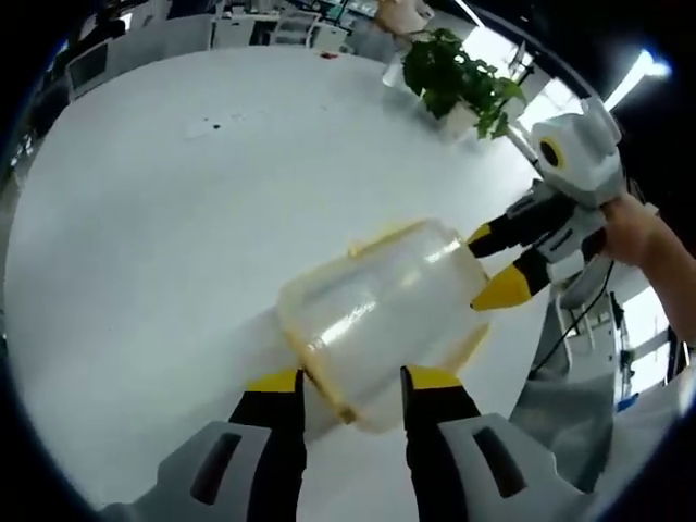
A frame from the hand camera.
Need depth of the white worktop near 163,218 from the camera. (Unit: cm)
The distance from the camera to the white worktop near 163,218 is 17.5 cm.
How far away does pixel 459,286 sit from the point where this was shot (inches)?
Relative to the camera, pixel 459,286 sits at a depth of 6.7 in.
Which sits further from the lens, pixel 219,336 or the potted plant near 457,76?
Ranking the potted plant near 457,76 and pixel 219,336 by depth, the farther comes out as the potted plant near 457,76.
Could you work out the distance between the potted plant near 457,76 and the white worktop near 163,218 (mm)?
Measured in 3D, the distance from the potted plant near 457,76 to the white worktop near 163,218 is 625 mm.
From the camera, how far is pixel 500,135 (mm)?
Along the camera's viewing axis, pixel 500,135 is 525 mm out.
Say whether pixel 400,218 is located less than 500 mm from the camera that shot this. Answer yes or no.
Yes
